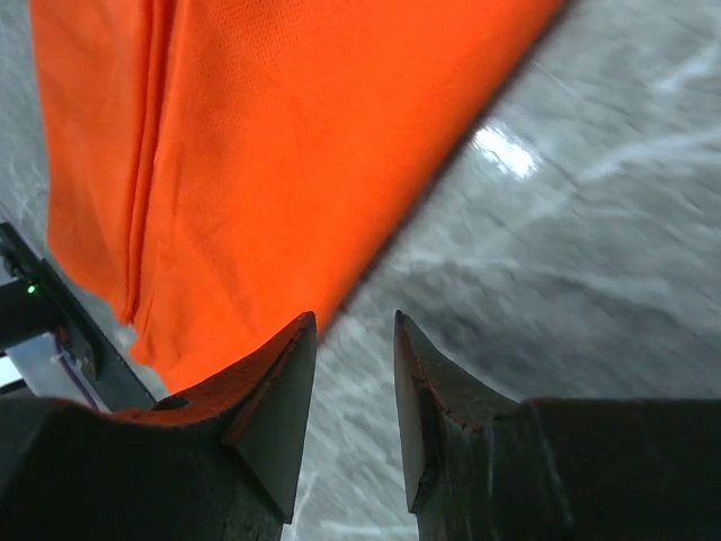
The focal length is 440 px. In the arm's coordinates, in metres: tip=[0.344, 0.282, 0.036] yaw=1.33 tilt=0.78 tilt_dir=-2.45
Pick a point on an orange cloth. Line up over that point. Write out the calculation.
Orange cloth: at (241, 145)
Going straight down, the gripper lands at: (387, 300)
Gap right in the image ~ -0.062 m
Gap up in the image ~ 0.051 m
Image right, in the arm's axes = (cos(yaw), sin(yaw)) = (cos(1.33), sin(1.33)) = (0.238, 0.971)
Image up, in the arm's axes = (-sin(yaw), cos(yaw)) = (-0.971, 0.238)
Move = gap right * image right + gap up * image up = -0.062 * (0.238, 0.971) + 0.051 * (-0.971, 0.238) = (-0.064, -0.048) m
Goal = tip + move = (0.344, 0.282) + (-0.064, -0.048) = (0.280, 0.234) m
Distance to move = sqrt((-0.064)**2 + (-0.048)**2) = 0.080 m
Lined up to begin with (within 0.02 m)? 0.080 >= 0.02, so no
